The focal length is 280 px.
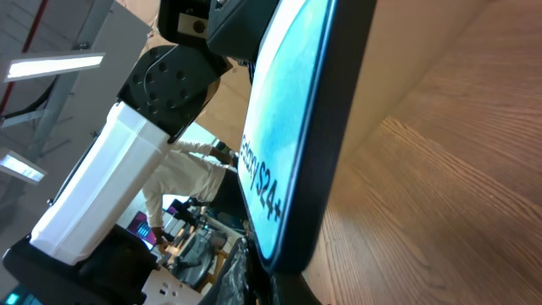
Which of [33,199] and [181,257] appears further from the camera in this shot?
[33,199]

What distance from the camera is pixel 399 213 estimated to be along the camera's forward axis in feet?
1.812

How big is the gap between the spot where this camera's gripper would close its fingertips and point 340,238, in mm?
625

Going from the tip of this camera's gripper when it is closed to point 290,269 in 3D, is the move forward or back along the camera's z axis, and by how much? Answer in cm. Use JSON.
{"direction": "back", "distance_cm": 3.9}

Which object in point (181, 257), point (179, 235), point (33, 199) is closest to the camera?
point (181, 257)

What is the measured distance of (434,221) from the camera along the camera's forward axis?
0.471 meters

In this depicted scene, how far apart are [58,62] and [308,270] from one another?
3.205 m

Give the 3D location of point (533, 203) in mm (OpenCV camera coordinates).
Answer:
(352, 70, 361)

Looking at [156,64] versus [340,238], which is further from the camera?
[340,238]

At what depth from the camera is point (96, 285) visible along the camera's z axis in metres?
0.285

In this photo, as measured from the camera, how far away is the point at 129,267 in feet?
1.006

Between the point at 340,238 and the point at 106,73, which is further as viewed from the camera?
the point at 106,73

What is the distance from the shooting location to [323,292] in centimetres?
60.4

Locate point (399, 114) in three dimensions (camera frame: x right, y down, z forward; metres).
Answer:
(0.367, -0.102, 0.766)

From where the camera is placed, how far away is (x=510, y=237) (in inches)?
14.19

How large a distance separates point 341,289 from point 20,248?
1.738 ft

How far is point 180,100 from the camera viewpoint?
227 mm

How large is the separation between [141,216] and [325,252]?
8.802ft

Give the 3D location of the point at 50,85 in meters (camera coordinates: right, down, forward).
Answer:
(-2.723, -0.824, 3.385)

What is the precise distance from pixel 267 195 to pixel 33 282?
33.6 cm

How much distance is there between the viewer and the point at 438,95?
0.669 m

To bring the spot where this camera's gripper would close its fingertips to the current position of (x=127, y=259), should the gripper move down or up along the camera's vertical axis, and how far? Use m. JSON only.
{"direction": "down", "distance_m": 0.089}

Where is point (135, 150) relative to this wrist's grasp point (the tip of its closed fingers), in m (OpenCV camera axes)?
(-0.124, -0.036, 0.159)

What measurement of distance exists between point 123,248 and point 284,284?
1.032 ft

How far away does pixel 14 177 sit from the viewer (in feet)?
11.686

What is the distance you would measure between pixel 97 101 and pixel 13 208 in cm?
208.0

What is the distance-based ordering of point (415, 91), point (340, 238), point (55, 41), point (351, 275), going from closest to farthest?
point (351, 275) → point (340, 238) → point (415, 91) → point (55, 41)
